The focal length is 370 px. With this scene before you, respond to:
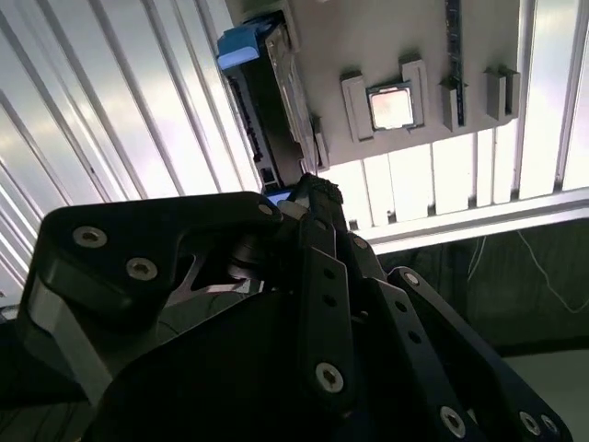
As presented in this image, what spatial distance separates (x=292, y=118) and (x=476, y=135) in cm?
23.0

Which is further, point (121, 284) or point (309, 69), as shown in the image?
point (309, 69)

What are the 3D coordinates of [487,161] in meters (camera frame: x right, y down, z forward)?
(0.182, -0.054, 0.339)

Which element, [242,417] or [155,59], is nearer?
[242,417]

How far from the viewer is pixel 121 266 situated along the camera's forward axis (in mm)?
71

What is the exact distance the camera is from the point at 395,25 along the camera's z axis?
0.273m

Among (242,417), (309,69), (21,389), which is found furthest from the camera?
(21,389)

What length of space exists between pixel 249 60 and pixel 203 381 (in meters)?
0.125

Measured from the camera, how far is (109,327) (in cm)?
6.9

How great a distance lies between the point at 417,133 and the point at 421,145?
2.2 centimetres

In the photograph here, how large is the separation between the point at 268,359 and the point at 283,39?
7.81 inches

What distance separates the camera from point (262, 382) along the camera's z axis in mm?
66

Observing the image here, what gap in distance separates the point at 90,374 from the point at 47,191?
379mm

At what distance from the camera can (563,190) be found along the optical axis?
35.0 cm

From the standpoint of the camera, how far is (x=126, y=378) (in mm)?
57

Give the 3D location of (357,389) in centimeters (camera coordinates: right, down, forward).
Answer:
(1.2, 3.0, 6.5)

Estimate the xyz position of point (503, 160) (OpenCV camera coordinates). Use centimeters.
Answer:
(19.7, -5.5, 33.8)

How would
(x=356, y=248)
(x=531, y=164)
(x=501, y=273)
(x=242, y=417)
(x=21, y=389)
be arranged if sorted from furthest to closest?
(x=21, y=389) → (x=501, y=273) → (x=531, y=164) → (x=356, y=248) → (x=242, y=417)

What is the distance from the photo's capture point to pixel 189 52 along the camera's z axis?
11.69 inches

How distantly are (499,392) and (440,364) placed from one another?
0.057ft

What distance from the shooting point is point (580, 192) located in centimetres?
34.9

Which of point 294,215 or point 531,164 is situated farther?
point 531,164

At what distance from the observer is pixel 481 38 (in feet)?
0.903
